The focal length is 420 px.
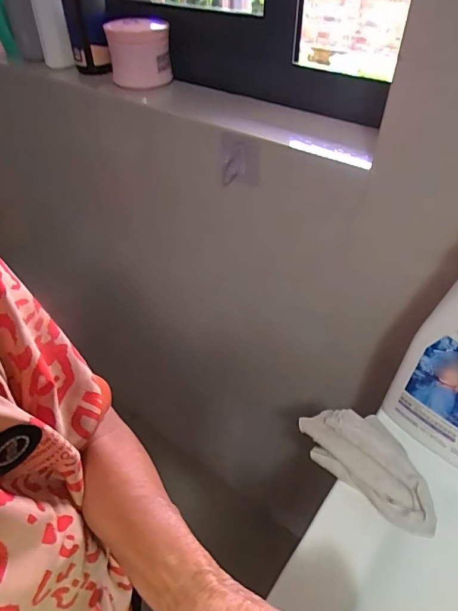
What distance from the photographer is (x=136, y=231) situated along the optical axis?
0.884m

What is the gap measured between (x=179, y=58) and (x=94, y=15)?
16.1cm

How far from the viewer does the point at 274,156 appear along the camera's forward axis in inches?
21.90

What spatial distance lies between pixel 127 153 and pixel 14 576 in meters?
0.690

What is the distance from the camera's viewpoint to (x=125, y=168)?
0.805m

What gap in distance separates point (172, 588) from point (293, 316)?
552mm

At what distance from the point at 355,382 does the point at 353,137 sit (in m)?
0.421

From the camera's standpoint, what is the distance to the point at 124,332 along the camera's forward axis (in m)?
1.019

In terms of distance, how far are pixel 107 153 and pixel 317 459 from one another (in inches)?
26.03

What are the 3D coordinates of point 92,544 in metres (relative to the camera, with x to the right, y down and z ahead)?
(-0.104, 0.183, 0.324)

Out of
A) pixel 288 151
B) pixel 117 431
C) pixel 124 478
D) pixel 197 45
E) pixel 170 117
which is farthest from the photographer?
pixel 197 45

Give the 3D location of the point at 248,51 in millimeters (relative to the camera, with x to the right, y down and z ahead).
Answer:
(31, -402, 672)

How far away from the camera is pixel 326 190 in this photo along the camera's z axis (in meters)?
0.559

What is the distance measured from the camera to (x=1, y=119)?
35.72 inches

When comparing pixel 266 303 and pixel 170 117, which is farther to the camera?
pixel 266 303

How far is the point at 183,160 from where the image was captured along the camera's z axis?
2.274 feet

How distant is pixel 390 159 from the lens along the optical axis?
60.0 centimetres

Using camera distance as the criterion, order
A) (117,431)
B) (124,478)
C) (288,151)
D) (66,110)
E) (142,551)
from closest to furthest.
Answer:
(142,551), (124,478), (117,431), (288,151), (66,110)

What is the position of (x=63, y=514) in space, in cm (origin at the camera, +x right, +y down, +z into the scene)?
(-11.8, 14.9, 30.2)

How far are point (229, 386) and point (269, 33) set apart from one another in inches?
26.27

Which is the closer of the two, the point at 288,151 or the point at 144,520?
the point at 144,520

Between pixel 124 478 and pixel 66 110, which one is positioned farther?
pixel 66 110

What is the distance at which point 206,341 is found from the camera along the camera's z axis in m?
0.935
